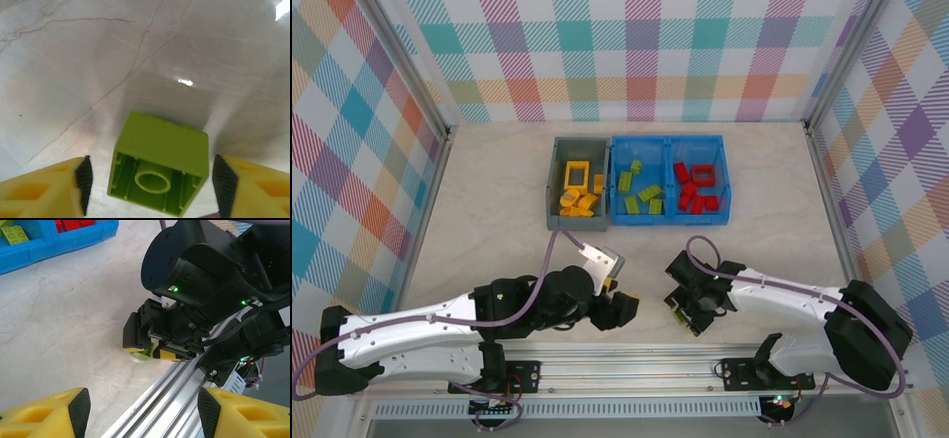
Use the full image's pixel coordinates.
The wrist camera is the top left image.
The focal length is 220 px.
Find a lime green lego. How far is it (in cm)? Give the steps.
Pixel: (159, 168)
Edges: (113, 149), (207, 179)
Apparent size = √((207 - 113)² + (179 - 149)²) = 99 px
True size ≈ 3.1 cm
Depth = focal length × true size / apparent size = 220 × 3.1 / 99 = 6.9 cm
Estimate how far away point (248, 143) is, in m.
0.089
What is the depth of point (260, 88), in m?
0.074
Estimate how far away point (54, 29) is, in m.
0.077
